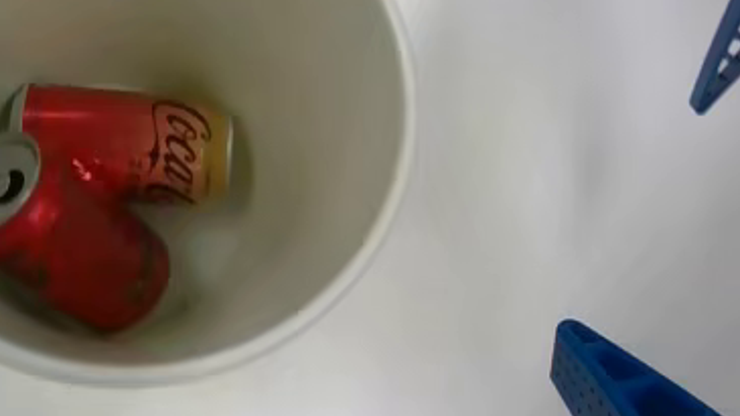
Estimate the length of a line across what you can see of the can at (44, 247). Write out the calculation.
Physical span ≈ 5.0 cm
Edge pixels: (19, 283), (85, 193)
Span in pixels = √((85 − 19)² + (283 − 193)²) = 112 px
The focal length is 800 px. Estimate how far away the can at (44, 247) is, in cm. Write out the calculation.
Distance = focal length × physical span ÷ span in pixels = 800 × 5.0 ÷ 112 = 35.7 cm
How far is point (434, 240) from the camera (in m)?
0.540
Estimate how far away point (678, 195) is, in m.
0.593
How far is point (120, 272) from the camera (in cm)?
39.4
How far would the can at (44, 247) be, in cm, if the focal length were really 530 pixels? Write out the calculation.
Distance = focal length × physical span ÷ span in pixels = 530 × 5.0 ÷ 112 = 23.7 cm
